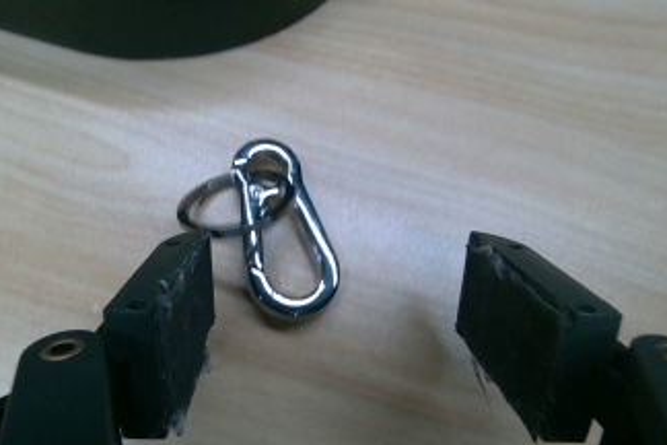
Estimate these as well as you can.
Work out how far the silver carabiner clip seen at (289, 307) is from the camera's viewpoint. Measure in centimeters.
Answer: approx. 11.0 cm
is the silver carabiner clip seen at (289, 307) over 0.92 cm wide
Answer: yes
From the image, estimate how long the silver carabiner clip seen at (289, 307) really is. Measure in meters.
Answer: approx. 0.050 m
